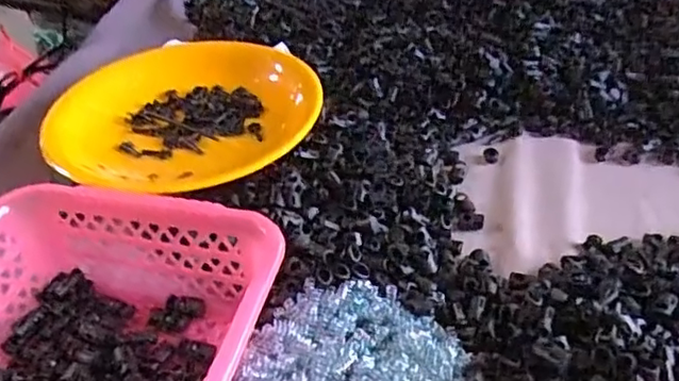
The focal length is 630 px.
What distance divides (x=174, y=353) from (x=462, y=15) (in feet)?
1.46

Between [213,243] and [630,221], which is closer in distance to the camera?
[213,243]

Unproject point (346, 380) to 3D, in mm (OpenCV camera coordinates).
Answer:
(4, 113, 377)

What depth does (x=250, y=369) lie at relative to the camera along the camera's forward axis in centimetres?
39.3

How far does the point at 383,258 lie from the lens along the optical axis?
17.56 inches

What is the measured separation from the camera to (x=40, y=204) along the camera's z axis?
1.509 ft

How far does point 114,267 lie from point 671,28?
533 millimetres

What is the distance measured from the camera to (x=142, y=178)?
0.55 metres

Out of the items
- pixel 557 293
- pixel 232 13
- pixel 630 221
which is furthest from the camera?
pixel 232 13

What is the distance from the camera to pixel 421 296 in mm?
428

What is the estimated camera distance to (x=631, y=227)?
477 millimetres

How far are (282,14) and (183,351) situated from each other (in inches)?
17.34

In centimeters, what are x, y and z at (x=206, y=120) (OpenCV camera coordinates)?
(-12.7, -6.7, 60.8)

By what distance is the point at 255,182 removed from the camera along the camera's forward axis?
504mm

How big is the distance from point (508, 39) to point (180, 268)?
1.264 feet

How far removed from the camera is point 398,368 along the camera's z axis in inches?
14.91

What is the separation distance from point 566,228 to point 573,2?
28.1 cm

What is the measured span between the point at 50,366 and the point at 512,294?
301 mm

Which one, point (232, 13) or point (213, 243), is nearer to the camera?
point (213, 243)

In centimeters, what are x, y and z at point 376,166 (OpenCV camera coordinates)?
(3.0, -2.0, 51.6)

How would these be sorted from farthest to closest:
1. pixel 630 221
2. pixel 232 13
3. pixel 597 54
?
pixel 232 13
pixel 597 54
pixel 630 221

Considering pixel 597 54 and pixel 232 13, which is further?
pixel 232 13

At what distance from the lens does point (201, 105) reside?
0.63 m
